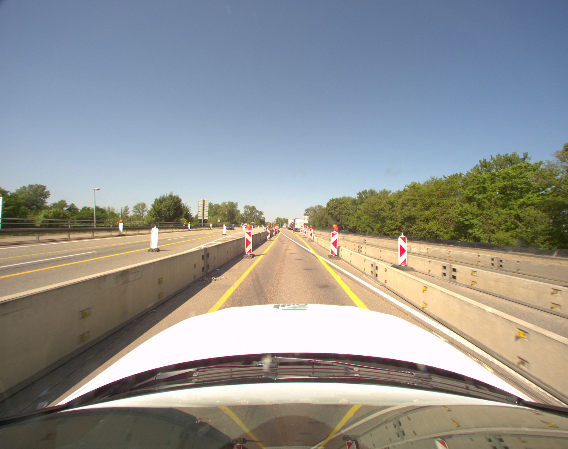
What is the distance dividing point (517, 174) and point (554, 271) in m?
18.0

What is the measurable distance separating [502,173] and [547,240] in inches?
270

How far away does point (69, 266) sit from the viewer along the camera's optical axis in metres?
7.03

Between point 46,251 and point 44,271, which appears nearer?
point 44,271

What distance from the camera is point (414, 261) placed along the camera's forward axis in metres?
7.52

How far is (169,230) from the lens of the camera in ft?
111

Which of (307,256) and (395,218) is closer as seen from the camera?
(307,256)

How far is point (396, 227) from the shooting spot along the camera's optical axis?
3660 centimetres

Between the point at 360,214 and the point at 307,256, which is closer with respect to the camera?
the point at 307,256

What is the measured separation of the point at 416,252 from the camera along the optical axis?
13.4 meters

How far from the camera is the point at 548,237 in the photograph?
15.2m

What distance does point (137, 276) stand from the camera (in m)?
3.46

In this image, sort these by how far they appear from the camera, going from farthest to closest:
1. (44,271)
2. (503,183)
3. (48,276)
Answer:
(503,183), (44,271), (48,276)

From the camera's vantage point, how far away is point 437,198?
1047 inches

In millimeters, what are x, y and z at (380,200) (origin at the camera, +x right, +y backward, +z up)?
(15393, -35499, 3822)

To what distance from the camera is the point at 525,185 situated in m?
19.8

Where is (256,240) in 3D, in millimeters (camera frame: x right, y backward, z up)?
(-2327, -15856, -1254)

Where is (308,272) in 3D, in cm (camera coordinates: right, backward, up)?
(65, -663, -151)

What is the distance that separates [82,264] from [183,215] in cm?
4850

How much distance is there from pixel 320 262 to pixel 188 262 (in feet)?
15.7

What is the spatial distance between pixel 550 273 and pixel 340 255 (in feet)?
22.5

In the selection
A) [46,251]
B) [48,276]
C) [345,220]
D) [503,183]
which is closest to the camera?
[48,276]

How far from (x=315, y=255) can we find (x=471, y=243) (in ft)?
60.0
